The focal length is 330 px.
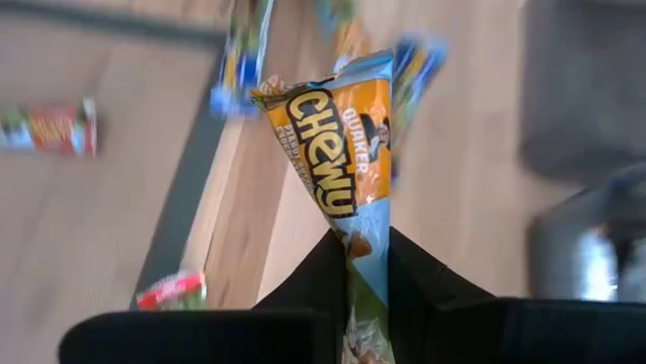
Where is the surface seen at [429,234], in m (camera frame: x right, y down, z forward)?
(0.074, 0.037, 0.240)

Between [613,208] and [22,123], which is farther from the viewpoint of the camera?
[22,123]

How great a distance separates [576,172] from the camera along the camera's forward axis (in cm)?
24.8

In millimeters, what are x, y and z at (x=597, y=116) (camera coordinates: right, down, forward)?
(216, -53, 260)

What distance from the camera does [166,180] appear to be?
25.9cm

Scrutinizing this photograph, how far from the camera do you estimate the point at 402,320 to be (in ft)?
0.24

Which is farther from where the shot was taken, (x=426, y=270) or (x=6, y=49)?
(x=6, y=49)

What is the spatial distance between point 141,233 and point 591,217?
326 millimetres

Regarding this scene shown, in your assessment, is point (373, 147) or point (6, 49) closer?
point (373, 147)

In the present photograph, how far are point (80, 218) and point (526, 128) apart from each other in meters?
0.36

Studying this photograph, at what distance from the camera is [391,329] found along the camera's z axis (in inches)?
3.26

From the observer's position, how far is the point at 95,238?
248mm

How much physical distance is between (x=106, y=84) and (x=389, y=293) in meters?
0.31

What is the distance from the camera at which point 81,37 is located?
0.30 metres

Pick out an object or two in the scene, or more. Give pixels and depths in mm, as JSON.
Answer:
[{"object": "wrapper", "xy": [365, 257], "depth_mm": 83}, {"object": "orange-and-blue granola bar", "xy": [328, 142], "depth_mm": 79}]

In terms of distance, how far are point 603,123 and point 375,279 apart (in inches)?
11.03

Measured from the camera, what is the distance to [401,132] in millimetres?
253

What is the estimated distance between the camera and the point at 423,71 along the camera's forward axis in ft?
0.86
